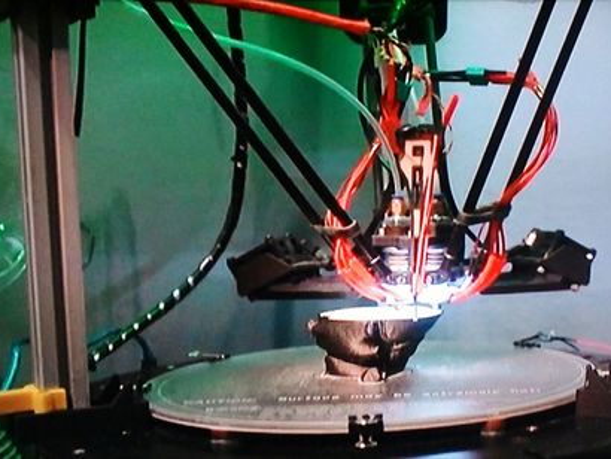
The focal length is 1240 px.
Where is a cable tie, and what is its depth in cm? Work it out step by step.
Pixel: (483, 215)
Endpoints: (453, 221), (510, 209)
Apparent span = √((510 − 453)² + (221 − 209)²) = 58 px
Real span ≈ 3.9 cm
Depth = focal length × real span / apparent span = 1240 × 3.9 / 58 = 83.4 cm
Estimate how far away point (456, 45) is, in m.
1.155
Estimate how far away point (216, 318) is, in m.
1.143
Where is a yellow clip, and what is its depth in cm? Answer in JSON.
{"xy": [12, 403], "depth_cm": 76.1}
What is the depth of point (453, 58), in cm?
115.3
